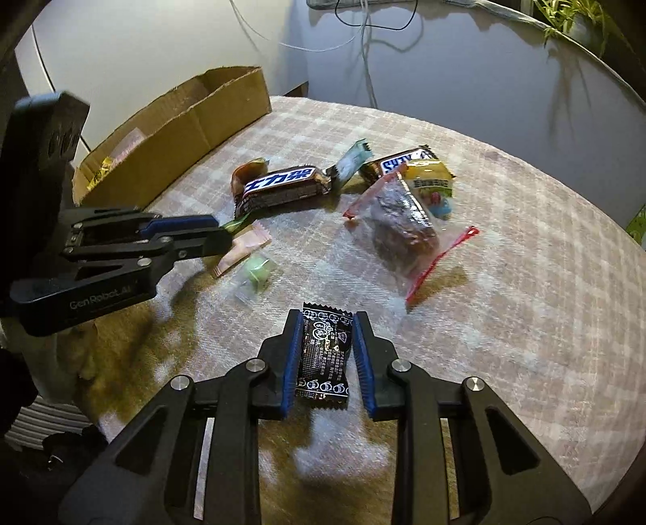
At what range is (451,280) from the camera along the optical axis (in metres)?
0.139

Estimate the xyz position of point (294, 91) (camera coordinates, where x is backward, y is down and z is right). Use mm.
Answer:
(-648, -513, -92)

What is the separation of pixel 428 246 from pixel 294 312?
78 mm

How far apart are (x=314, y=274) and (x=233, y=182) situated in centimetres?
9.8

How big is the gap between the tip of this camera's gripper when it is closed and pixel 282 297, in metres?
0.033

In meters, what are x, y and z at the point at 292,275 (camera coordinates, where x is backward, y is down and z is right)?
(-0.154, 0.012, -0.019)

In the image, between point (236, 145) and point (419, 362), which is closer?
point (419, 362)

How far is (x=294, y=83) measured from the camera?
23.81 inches

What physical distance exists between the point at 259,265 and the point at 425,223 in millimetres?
106

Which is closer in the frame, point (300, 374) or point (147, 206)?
point (300, 374)

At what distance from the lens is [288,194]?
168 mm

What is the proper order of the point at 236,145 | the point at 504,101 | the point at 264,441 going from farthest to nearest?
1. the point at 504,101
2. the point at 236,145
3. the point at 264,441

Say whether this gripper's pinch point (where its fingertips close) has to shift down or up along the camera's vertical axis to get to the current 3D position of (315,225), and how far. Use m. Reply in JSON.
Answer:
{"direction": "up", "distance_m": 0.058}

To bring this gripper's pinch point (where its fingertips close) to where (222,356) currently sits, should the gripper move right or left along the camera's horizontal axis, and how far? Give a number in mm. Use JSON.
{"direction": "left", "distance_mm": 60}

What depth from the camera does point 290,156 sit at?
21.7 cm

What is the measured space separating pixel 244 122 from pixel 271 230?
0.172 metres

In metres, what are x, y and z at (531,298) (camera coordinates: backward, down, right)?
(-0.123, 0.029, 0.141)

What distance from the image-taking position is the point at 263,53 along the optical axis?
1.488ft

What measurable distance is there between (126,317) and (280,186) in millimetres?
160

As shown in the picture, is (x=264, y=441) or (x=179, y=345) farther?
(x=179, y=345)

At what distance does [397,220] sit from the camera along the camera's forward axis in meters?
0.131

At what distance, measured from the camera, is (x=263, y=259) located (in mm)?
162

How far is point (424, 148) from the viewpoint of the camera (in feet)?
0.615

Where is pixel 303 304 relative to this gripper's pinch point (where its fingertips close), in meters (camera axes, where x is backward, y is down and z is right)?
(0.000, -0.011, -0.012)

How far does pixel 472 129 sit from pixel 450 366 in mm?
637

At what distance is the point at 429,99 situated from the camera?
0.508 meters

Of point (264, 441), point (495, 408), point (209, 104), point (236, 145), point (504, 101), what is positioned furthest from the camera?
point (504, 101)
